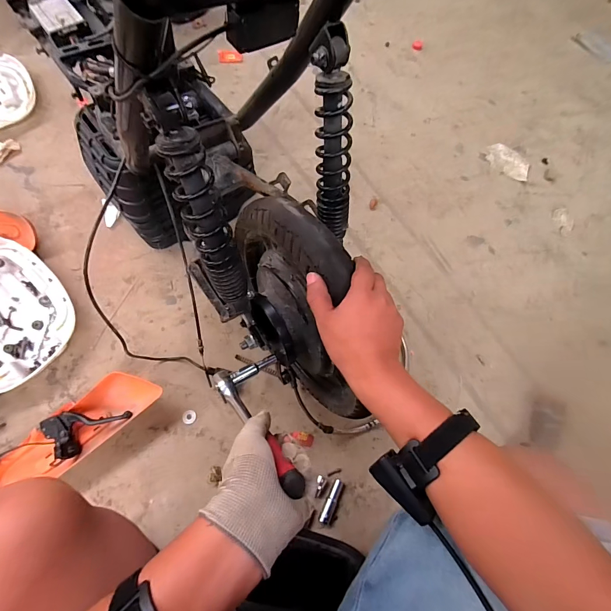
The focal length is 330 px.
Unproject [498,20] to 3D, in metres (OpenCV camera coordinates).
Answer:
(0.757, -1.121, 1.307)

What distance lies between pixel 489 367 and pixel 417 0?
4.738 ft

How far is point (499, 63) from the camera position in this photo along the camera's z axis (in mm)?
1155

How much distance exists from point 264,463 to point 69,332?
2.153 ft

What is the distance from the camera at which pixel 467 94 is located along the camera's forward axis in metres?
1.09

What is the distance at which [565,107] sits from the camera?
1.08 metres

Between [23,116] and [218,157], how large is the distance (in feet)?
2.72

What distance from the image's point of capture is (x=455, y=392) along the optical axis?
0.77 meters

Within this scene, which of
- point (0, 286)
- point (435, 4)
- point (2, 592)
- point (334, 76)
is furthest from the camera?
point (435, 4)

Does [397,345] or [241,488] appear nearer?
[241,488]

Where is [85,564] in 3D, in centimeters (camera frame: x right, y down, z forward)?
(-18.0, 21.2, 27.2)

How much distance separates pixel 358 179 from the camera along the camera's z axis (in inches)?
36.66

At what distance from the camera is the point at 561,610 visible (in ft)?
0.71

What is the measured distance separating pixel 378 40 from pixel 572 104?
682 millimetres

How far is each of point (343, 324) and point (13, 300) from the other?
2.663 feet

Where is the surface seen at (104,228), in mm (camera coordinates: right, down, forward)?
(-518, -197, 855)

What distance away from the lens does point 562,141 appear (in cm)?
106.3

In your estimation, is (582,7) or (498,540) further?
(582,7)

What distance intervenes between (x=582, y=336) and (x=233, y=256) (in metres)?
0.94

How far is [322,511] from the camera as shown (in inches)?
25.47

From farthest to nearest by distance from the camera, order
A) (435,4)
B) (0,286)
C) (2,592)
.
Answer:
(435,4) → (0,286) → (2,592)

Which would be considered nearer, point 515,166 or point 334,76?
point 334,76

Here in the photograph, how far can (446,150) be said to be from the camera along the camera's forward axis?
3.329 feet
